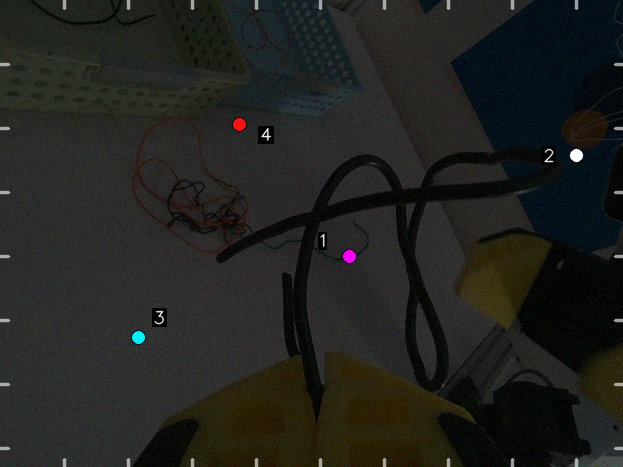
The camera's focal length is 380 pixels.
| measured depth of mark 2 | 62.2cm |
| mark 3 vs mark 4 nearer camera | mark 3 |
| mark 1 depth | 49.8cm |
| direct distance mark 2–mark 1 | 43.6cm |
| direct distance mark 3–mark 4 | 27.1cm |
